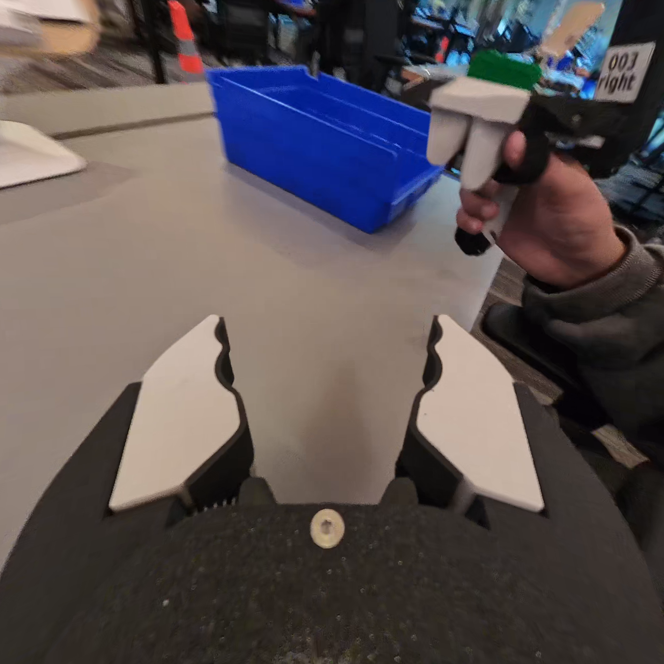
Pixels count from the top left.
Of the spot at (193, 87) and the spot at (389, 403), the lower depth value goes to the spot at (389, 403).
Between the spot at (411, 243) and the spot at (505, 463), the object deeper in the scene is the spot at (411, 243).
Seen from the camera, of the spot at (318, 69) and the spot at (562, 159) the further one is the spot at (318, 69).
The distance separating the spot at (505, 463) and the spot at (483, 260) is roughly 38.3cm.
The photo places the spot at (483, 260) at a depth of 38.4cm.
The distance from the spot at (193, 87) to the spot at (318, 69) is 344.6cm.
